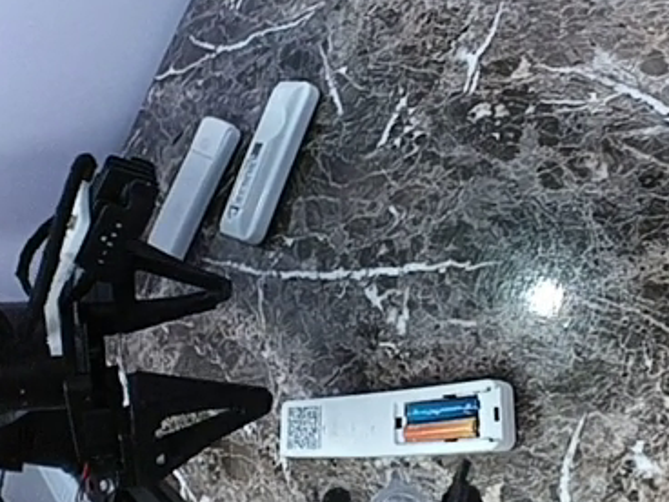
does moving the remote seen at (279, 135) to the blue battery mean bringing it closer to the camera or farther from the camera?
A) farther
B) closer
Answer: B)
which direction does the remote need to be dragged to reach the blue battery, right or left?
A) left
B) right
Answer: B)
Considering the location of the blue battery seen at (453, 408), what displacement along the camera's left/right, up/down and forward/back would the QR-code label seen at (302, 422) need to reach it?
A) left by 8.4 cm, then up by 2.9 cm, then back by 5.4 cm
B) left by 8.4 cm, then down by 2.9 cm, then back by 5.4 cm
C) right by 8.4 cm, then down by 2.9 cm, then back by 5.4 cm
D) right by 8.4 cm, then up by 2.9 cm, then back by 5.4 cm
Answer: D)
If you start at the remote and move toward the QR-code label in the picture, do you go down or up?
A) down
B) up
Answer: A)
